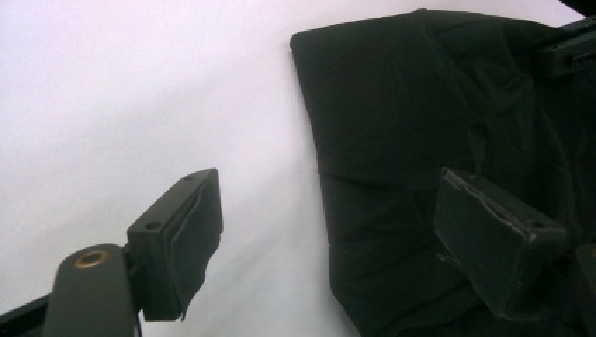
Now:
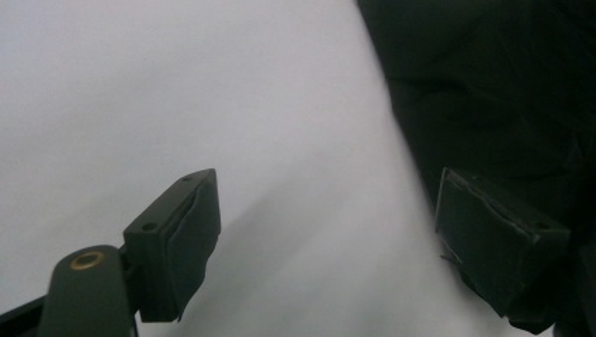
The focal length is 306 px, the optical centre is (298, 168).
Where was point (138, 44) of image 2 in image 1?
[155, 108]
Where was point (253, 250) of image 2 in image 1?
[254, 304]
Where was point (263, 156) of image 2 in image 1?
[265, 212]
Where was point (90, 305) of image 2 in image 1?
on the gripper
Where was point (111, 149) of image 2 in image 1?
[128, 207]
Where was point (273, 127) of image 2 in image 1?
[275, 183]
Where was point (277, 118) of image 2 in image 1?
[279, 175]
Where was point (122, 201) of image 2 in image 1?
hidden
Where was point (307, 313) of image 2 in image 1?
out of view
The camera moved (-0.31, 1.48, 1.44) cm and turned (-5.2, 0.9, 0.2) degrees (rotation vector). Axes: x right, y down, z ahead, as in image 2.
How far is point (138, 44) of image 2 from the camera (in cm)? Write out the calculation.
In image 1: (155, 108)
Lens distortion: small
Without the rotation = (155, 108) rotated by (5.2, -0.9, -0.2) degrees = (146, 79)
Disparity in y = 79 − 44 = 35 px
Pixels from centre = 79 − 168 = -89 px
Depth = (focal length × move down − pixels from centre × move ahead) ÷ disparity = (306 × 1.48 − (-89) × 1.44) ÷ 35 = (452.88 − (-128.16)) ÷ 35 = 581.04 ÷ 35 = 16.6 cm
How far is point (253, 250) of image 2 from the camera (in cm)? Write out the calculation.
In image 1: (254, 304)
Lens distortion: small
Without the rotation = (254, 304) rotated by (5.2, -0.9, -0.2) degrees = (251, 272)
Disparity in y = 272 − 250 = 22 px
Pixels from centre = 272 − 168 = 104 px
Depth = (focal length × move down − pixels from centre × move ahead) ÷ disparity = (306 × 1.48 − 104 × 1.44) ÷ 22 = (452.88 − 149.76) ÷ 22 = 303.12 ÷ 22 = 13.8 cm
